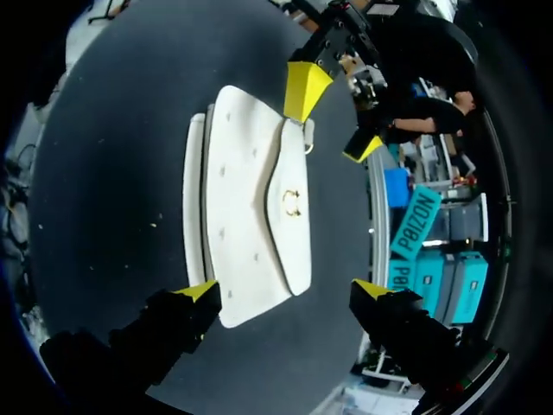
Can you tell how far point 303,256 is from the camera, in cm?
About 20 centimeters from the camera.
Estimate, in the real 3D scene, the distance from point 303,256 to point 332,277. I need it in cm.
Just about 18 centimeters.
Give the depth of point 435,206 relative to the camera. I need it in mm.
It's about 639 millimeters away.
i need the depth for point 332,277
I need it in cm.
The depth is 34 centimeters.
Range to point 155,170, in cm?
About 13 centimeters from the camera.
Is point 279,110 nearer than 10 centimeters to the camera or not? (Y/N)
N
